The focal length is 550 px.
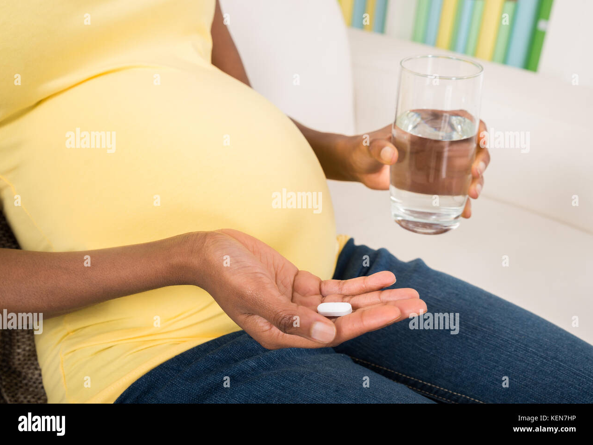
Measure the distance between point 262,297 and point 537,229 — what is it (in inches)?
31.4

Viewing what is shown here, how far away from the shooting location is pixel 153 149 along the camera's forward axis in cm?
61

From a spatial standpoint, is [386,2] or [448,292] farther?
[386,2]

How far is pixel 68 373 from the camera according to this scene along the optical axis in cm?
62

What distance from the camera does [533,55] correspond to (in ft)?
5.22

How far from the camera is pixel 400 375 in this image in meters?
0.72

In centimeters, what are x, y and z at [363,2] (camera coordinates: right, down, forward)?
(22, -73, 185)

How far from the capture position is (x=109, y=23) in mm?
638

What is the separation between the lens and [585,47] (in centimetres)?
141

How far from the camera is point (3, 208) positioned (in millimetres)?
656

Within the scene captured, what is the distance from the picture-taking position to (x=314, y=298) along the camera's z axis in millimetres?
566

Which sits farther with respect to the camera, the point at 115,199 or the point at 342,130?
the point at 342,130

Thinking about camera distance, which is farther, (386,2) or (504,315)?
(386,2)

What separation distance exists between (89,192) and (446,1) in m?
1.42

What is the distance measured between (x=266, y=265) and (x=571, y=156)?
0.77m

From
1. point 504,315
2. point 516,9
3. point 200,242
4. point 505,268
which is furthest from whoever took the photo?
point 516,9

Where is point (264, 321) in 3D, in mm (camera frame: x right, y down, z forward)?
(-30, 94, 527)

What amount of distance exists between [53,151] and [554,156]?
36.2 inches

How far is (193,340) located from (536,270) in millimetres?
650

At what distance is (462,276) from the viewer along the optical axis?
3.22ft

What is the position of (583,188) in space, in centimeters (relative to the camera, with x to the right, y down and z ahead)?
(56, -7, 108)

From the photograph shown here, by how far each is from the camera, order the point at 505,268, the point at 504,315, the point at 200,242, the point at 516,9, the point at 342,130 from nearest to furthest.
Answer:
the point at 200,242 < the point at 504,315 < the point at 505,268 < the point at 342,130 < the point at 516,9
